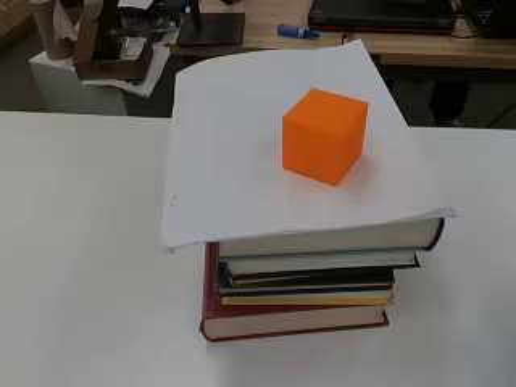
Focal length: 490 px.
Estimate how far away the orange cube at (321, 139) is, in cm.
38.7
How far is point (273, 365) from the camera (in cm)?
45.5
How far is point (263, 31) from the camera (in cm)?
126.0
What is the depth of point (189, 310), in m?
0.504
